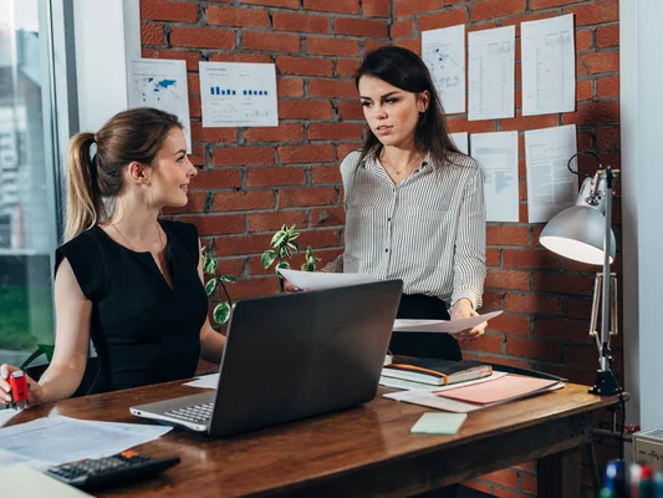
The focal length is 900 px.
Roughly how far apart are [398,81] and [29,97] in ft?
4.24

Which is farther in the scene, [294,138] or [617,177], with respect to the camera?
[294,138]

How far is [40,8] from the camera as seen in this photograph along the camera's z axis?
10.1 feet

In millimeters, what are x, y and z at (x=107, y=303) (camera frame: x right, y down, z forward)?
(-571, 138, 2293)

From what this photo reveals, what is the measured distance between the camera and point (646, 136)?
9.10ft

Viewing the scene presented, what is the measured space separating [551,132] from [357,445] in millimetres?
1790

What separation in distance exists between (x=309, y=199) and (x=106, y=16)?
3.32 feet

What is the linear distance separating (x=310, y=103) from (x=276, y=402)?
2037mm

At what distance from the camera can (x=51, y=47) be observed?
3.11 m

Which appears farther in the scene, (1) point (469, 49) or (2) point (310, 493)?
(1) point (469, 49)

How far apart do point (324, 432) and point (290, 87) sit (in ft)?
6.68

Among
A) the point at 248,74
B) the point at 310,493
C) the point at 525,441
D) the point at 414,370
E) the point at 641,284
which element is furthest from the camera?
the point at 248,74

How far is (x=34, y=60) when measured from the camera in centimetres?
309

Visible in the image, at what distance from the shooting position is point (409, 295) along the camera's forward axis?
281 cm

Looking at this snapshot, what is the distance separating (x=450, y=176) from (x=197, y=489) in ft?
5.49

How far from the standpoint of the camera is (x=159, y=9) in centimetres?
308

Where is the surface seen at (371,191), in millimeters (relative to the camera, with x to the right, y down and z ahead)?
(131, -190, 2952)

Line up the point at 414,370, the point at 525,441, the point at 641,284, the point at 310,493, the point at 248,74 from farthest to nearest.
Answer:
the point at 248,74, the point at 641,284, the point at 414,370, the point at 525,441, the point at 310,493

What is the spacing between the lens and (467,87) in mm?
3370

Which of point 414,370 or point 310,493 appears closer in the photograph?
point 310,493

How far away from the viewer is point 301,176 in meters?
3.47

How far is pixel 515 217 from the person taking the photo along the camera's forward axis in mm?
3199

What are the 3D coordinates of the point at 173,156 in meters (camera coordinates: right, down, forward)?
(-0.43, -0.25, 2.44)
